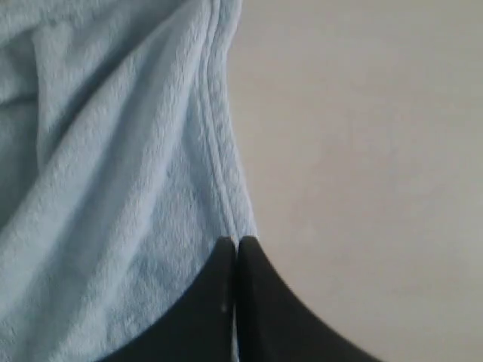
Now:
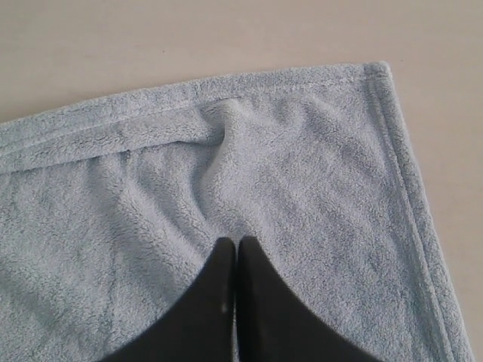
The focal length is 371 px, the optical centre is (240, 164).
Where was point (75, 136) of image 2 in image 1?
out of view
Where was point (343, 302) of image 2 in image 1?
hidden
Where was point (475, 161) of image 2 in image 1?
[387, 128]
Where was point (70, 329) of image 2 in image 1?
out of view
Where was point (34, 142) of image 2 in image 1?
out of view
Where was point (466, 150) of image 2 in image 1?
[381, 114]
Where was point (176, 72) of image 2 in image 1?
out of view
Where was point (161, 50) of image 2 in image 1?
out of view
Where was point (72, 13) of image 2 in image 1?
out of view
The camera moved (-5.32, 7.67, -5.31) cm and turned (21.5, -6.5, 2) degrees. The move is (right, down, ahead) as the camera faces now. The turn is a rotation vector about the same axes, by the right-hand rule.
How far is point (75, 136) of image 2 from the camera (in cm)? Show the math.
In image 1: out of view, so can't triangulate
Estimated depth ≈ 31.7 cm
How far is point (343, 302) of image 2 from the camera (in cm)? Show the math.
In image 1: hidden, so can't triangulate
Estimated depth ≈ 27.0 cm
